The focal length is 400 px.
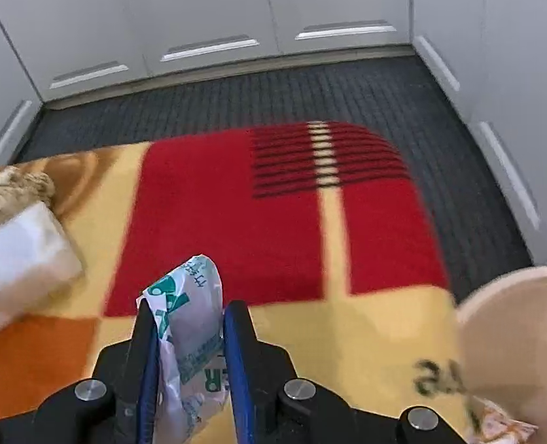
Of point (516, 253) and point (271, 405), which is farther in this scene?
point (516, 253)

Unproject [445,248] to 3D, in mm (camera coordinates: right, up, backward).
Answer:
(371, -57, -808)

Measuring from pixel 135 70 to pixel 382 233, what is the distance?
51.18 inches

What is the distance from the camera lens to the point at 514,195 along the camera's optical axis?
75.7 cm

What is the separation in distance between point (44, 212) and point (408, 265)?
223 millimetres

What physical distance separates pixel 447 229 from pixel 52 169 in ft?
2.57

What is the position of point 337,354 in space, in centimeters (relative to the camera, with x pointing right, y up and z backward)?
(3.3, -6.3, -18.7)

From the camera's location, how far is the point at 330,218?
24.1cm

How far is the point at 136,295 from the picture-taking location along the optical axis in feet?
0.72

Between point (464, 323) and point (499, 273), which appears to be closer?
point (464, 323)

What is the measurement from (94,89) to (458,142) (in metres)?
1.24

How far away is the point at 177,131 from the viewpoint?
1.18 meters

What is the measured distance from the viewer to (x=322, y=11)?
3.836 feet

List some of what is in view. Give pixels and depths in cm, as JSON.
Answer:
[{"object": "white foam block", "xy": [24, 264], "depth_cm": 20.4}, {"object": "crumpled white-and-green plastic wrapper", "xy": [191, 336], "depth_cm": 11.2}]

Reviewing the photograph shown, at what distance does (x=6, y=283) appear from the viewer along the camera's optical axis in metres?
0.20

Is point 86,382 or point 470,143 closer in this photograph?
point 86,382

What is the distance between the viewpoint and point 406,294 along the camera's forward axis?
20.2cm

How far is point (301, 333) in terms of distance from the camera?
0.20 metres
